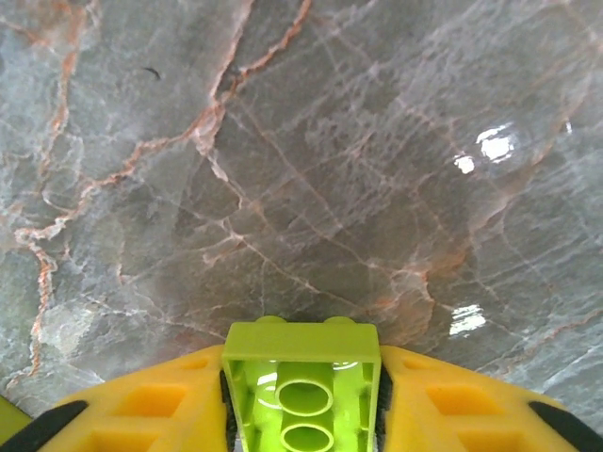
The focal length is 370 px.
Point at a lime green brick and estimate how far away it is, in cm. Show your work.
Pixel: (302, 379)
Opposite edges: (229, 384), (378, 384)
Span in pixels = 378 - 229 = 149 px
Real span ≈ 3.2 cm
Depth = focal length × real span / span in pixels = 370 × 3.2 / 149 = 7.9 cm
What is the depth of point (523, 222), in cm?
6.9
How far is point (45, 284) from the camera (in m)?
0.085
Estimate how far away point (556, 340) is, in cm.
8.4
